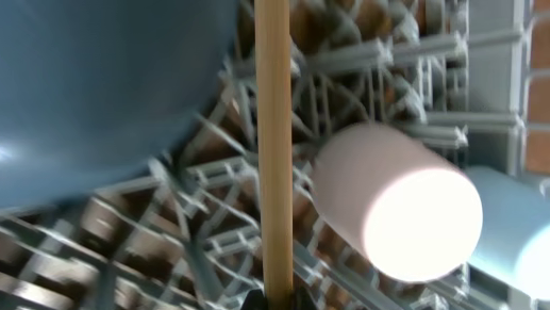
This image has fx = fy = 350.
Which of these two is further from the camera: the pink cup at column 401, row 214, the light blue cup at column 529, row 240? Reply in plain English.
I think the light blue cup.
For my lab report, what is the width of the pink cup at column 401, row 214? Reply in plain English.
About 0.057 metres across.
